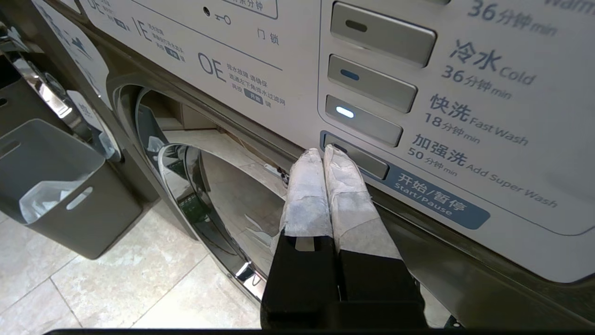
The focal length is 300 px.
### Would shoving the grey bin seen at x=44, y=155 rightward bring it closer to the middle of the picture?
yes

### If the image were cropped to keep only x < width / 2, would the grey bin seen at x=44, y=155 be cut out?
no

